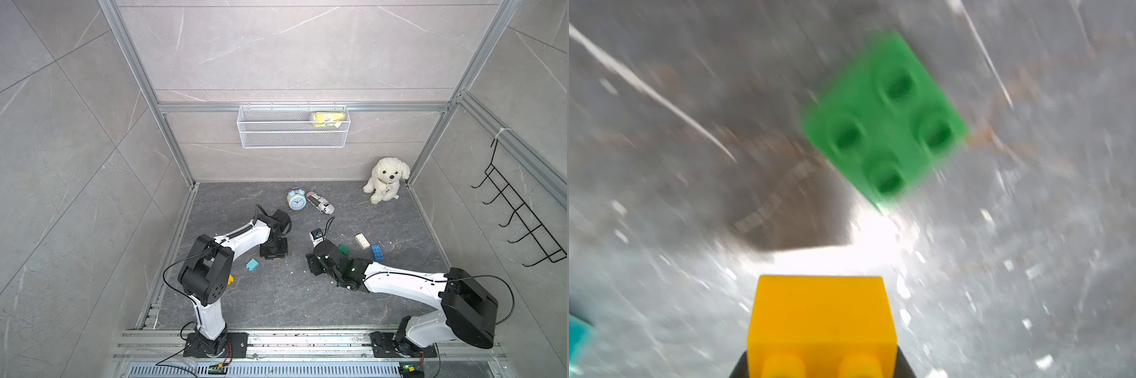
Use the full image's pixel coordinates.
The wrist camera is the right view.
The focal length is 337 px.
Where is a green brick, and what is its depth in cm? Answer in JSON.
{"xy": [884, 119], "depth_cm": 8.3}
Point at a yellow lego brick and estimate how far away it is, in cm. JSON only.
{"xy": [823, 334], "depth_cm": 6.9}
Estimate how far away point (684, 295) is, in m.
0.120
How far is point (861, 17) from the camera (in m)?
0.093
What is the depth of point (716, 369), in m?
0.134
